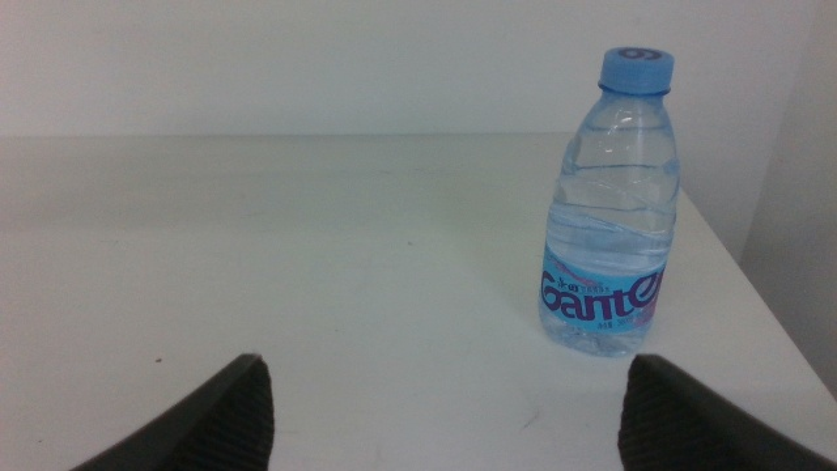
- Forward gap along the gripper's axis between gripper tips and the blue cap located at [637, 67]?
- About 0.170m.
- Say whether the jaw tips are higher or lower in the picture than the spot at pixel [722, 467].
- Higher.
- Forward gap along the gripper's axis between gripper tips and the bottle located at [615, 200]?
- About 0.178m.
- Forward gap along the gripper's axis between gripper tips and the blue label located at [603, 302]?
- About 0.182m.
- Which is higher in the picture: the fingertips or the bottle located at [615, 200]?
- The bottle located at [615, 200].
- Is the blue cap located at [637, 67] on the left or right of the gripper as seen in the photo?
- Right.
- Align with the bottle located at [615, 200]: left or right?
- Right.
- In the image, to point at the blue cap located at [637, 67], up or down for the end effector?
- Up.
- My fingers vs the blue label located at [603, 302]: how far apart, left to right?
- Right: 0.091m.
